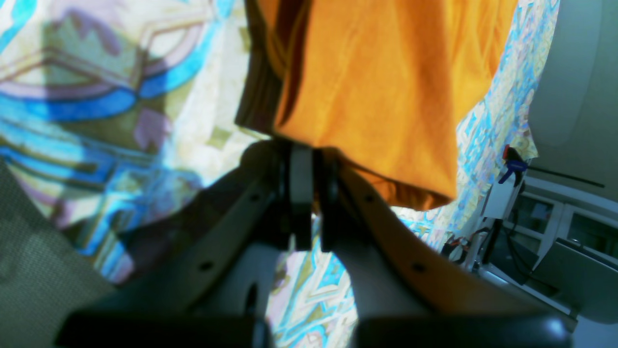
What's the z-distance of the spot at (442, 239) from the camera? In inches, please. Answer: The spot at (442, 239) sits about 17.6 in away.
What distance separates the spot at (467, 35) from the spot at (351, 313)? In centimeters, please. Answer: Around 23.9 cm.
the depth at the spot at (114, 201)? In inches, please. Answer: 2.9 in.
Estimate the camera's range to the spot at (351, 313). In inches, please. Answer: About 9.3 in.
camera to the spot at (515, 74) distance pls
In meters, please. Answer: Looks like 0.434 m.
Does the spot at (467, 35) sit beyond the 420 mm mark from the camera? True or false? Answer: false
